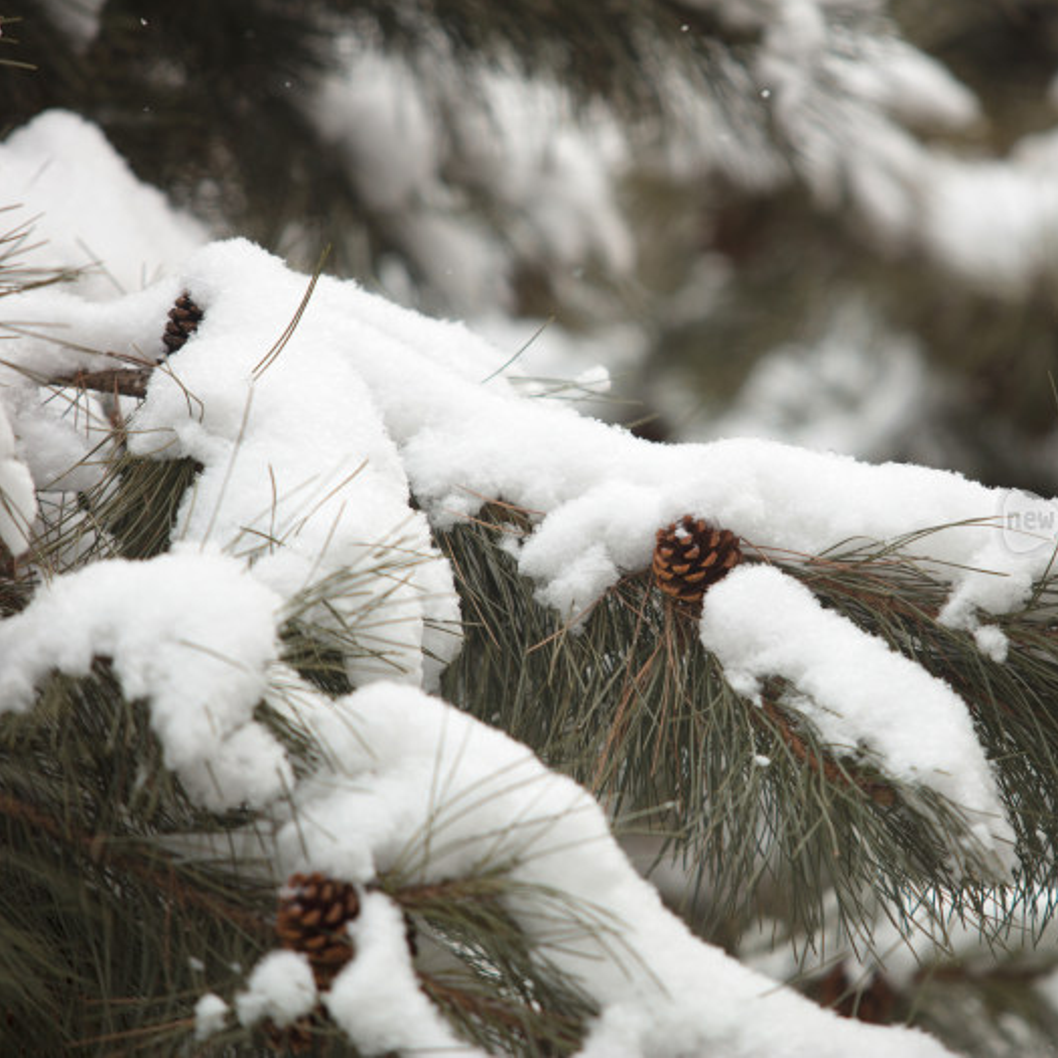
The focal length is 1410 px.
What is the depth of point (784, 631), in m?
0.833
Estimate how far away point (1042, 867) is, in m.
0.888
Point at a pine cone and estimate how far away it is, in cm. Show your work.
Pixel: (317, 923)
Opposite edges: (309, 875), (327, 988)
Apparent size = √((327 - 309)² + (988 - 875)²) = 114 px
Physical size ≈ 5.5 cm
Distance from the camera = focal length × physical size / apparent size = 1410 × 5.5 / 114 = 68.0 cm
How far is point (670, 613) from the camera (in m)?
0.875
